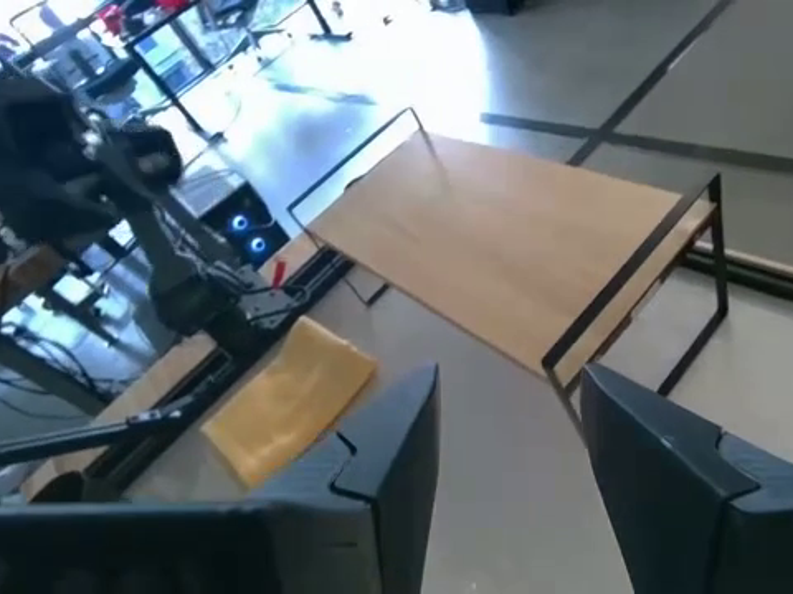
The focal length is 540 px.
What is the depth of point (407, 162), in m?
0.65
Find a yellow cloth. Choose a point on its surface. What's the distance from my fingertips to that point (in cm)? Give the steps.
Where the fingertips would meet: at (527, 388), depth ≈ 10.9 cm
Yellow cloth: at (294, 398), depth ≈ 64.3 cm
Ahead = object depth - fingertip depth = 64.3 - 10.9 = 53.4 cm
Right of the fingertips ≈ -22.6 cm
Down from the fingertips ≈ 10.3 cm
Straight-line distance = √(ahead² + right² + down²) = √(53.4² + (-22.6)² + 10.3²) = 58.9 cm
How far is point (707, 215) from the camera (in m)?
0.42
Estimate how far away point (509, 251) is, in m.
0.47
